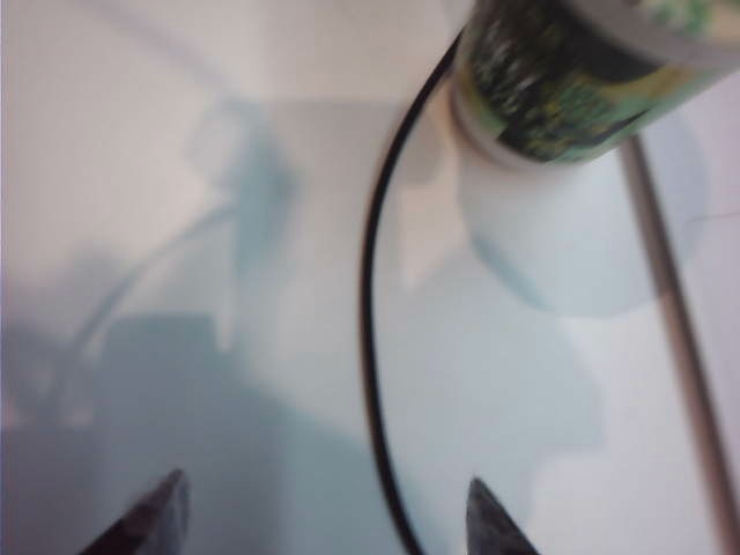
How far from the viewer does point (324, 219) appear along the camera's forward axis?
0.593 ft

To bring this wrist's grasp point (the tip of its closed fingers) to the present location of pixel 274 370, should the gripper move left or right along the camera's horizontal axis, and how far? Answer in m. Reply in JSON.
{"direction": "left", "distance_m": 0.023}

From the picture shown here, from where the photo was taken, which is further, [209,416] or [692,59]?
[209,416]

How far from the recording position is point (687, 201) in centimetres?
20.0

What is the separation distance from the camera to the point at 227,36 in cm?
19.0

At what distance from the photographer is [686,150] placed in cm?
20.4

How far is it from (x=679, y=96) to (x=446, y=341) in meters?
0.096

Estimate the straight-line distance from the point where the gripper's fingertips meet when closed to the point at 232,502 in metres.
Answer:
0.075

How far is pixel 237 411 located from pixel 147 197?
0.247ft

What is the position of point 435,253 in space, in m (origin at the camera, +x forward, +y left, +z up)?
(0.185, -0.021, 0.008)

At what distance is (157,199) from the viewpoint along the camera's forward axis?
0.566ft

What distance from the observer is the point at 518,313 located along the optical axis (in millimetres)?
185

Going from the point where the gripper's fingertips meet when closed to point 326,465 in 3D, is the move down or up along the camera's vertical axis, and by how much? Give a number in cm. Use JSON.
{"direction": "down", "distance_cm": 2.1}

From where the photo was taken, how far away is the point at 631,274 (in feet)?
0.641

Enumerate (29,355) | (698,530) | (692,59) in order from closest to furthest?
(692,59), (29,355), (698,530)

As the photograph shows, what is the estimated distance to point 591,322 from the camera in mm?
189

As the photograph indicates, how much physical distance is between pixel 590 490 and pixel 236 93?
0.181 m

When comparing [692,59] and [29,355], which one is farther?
[29,355]

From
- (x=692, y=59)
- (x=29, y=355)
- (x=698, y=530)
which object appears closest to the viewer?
(x=692, y=59)

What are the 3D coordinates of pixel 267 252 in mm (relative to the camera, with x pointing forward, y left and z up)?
(175, 36, 8)

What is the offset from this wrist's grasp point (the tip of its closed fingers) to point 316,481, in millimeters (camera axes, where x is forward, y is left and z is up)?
(66, 10, -26)

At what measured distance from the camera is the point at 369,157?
0.189 metres

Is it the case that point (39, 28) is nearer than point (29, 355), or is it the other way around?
point (29, 355)

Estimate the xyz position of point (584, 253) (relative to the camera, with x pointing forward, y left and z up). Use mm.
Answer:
(194, -77, 8)

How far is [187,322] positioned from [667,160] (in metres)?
0.184

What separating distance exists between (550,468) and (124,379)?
5.44 inches

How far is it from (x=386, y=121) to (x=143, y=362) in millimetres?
116
